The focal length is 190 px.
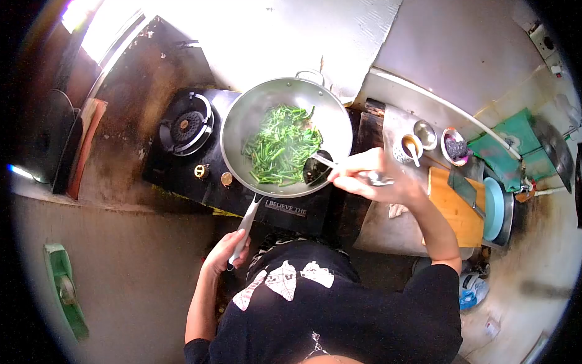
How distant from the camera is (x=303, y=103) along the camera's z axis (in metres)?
0.579

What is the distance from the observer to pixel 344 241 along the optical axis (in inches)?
22.37

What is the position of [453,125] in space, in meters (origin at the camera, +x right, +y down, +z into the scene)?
(0.658, -0.239, 0.542)

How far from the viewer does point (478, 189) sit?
518mm

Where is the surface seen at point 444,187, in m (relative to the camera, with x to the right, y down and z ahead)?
(0.558, 0.018, 0.528)

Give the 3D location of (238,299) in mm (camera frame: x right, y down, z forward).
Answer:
(-74, 160, 218)

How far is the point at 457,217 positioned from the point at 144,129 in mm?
1293

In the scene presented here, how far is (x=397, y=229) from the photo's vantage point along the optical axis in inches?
21.14

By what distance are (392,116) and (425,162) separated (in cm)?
21.2

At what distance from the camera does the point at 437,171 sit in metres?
0.543

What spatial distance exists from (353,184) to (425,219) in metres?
0.139

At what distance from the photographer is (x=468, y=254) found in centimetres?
52.0

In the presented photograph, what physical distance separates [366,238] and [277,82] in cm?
54.7

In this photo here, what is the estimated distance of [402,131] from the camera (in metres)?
0.585

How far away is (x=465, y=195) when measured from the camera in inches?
20.38

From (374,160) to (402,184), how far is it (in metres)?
0.053

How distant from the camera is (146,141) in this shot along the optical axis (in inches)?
24.60
